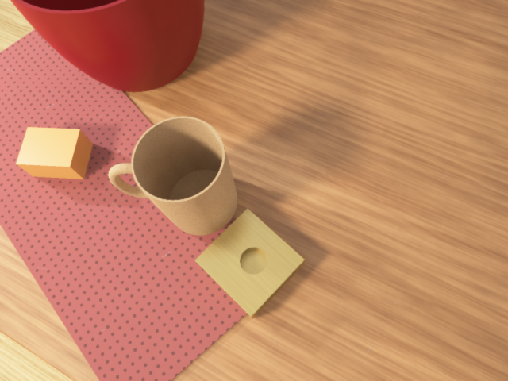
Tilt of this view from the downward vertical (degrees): 22°
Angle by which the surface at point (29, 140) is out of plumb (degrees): 90°
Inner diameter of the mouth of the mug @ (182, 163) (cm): 8 centimeters
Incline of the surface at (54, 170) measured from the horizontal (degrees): 90°
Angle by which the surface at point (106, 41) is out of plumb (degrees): 2°
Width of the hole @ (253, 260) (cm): 3 centimeters
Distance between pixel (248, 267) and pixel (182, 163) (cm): 13 centimeters
